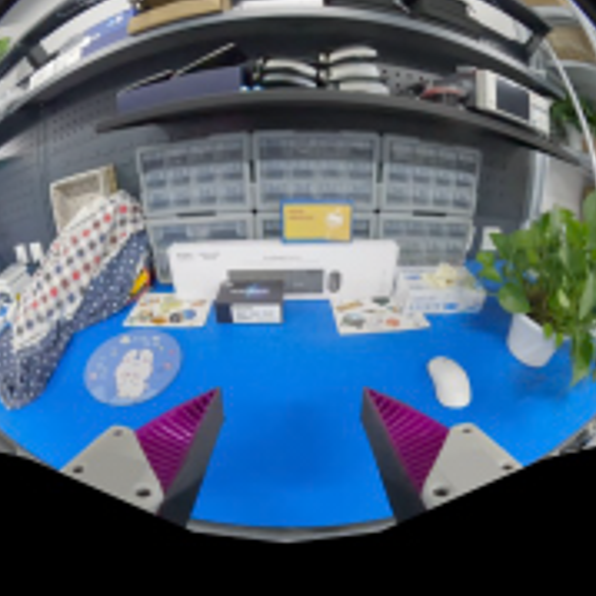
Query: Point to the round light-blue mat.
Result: 134,367
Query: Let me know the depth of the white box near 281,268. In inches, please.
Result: The z-distance from the camera to the white box near 281,268 is 25.5 inches.
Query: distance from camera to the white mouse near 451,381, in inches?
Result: The white mouse near 451,381 sits 16.2 inches from the camera.
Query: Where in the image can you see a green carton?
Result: I can't tell, because I don't see any green carton.
